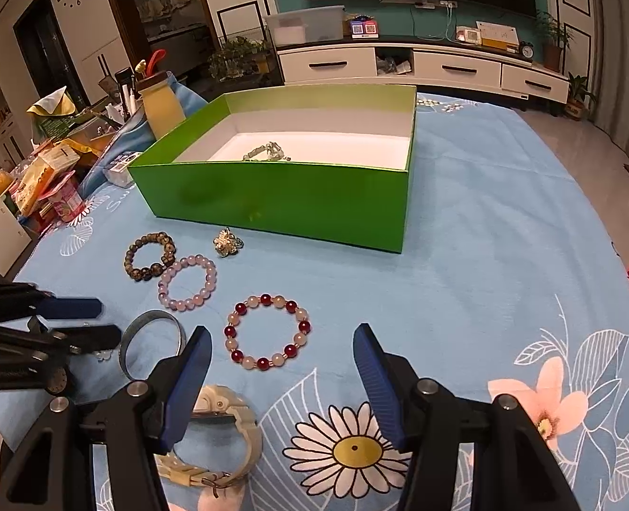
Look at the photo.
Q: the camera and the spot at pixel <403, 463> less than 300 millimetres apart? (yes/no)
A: Yes
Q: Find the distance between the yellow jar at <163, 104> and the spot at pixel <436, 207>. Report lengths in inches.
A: 18.2 inches
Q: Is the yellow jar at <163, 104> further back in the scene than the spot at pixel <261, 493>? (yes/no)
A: Yes
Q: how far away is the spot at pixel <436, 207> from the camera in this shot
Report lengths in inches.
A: 9.8 inches
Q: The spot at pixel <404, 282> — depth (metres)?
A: 0.201 metres
